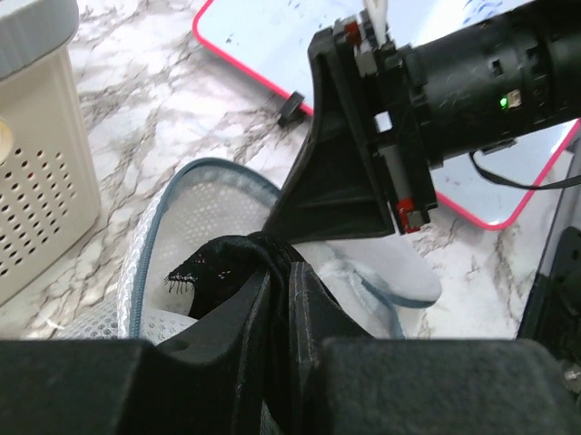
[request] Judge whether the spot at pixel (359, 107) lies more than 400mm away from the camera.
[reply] no
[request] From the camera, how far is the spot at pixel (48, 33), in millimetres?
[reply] The camera is 185mm from the spot at pixel (48, 33).
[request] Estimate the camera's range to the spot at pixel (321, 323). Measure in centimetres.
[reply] Depth: 8.7cm.
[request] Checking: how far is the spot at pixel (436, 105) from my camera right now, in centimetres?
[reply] That's 16.6cm.
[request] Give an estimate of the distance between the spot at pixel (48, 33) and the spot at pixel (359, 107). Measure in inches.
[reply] I get 5.8in.
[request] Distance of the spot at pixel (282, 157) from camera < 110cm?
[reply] yes
